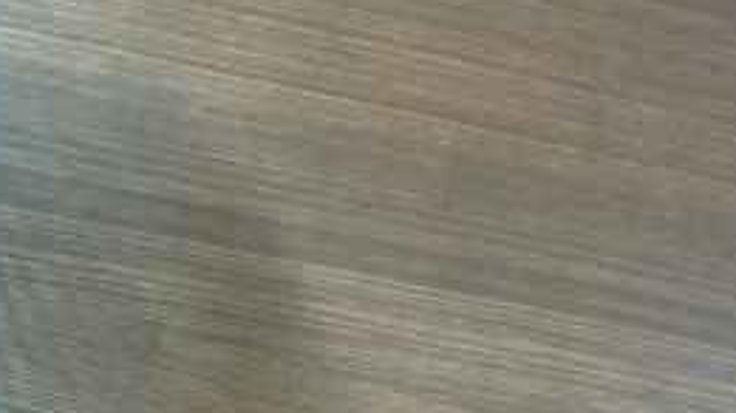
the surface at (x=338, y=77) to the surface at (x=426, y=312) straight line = 3.8 inches
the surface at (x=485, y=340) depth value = 13.6 inches
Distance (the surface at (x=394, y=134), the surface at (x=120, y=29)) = 4.5 inches
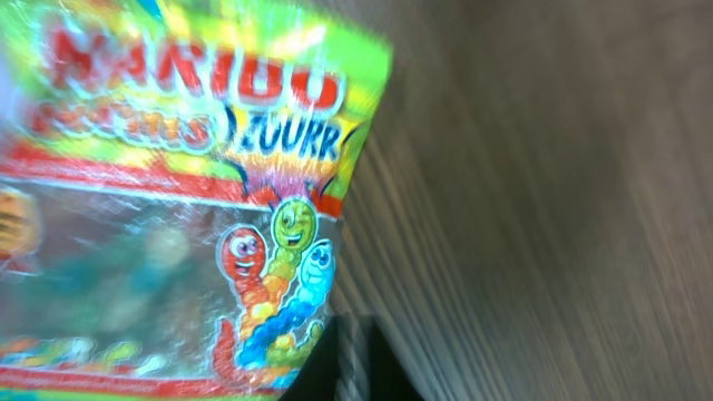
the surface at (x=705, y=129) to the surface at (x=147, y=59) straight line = 12.7 inches
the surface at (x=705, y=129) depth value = 9.1 inches
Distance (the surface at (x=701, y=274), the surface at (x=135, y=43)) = 13.8 inches
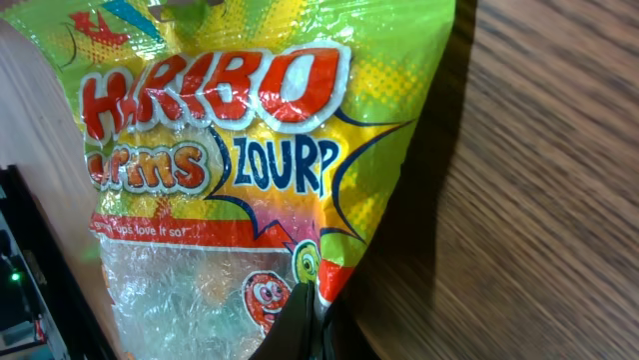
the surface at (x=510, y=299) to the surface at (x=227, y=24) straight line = 4.4 inches
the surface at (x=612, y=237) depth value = 2.5 inches
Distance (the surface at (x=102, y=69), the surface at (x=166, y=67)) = 1.4 inches
